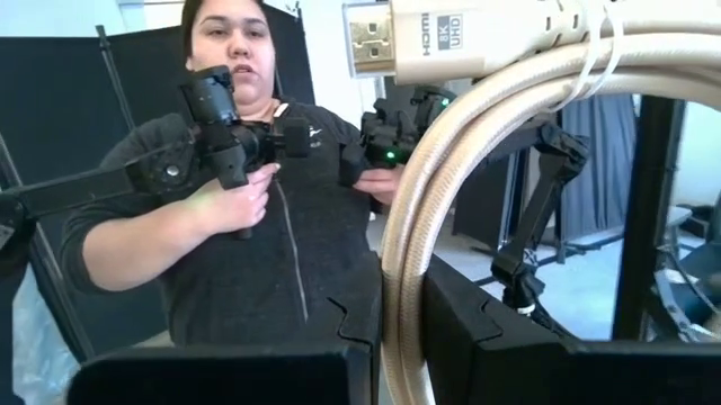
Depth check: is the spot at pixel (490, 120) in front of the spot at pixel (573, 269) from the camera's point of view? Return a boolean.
true

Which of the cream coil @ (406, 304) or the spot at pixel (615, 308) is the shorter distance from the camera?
cream coil @ (406, 304)

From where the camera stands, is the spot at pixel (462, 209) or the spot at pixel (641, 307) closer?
spot at pixel (641, 307)

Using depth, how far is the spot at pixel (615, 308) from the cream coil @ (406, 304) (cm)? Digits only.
58.3

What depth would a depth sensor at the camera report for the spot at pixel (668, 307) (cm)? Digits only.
46.4

